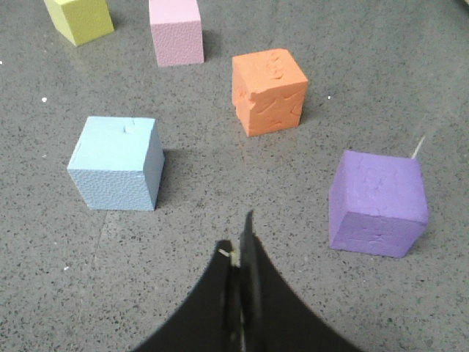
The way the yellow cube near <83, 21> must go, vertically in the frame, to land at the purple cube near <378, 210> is down.
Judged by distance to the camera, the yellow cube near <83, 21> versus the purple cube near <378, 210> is farther.
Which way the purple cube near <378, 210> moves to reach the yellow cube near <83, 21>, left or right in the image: left.
